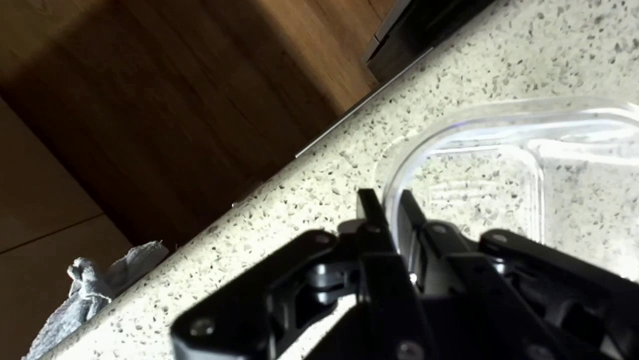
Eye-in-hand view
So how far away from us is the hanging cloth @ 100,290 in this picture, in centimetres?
31.8 cm
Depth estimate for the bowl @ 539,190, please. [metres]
0.234 m
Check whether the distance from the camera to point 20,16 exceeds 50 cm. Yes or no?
yes
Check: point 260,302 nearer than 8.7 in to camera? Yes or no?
yes
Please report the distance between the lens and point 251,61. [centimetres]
103.5 cm
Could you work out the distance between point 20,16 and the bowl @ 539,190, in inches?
51.8 in
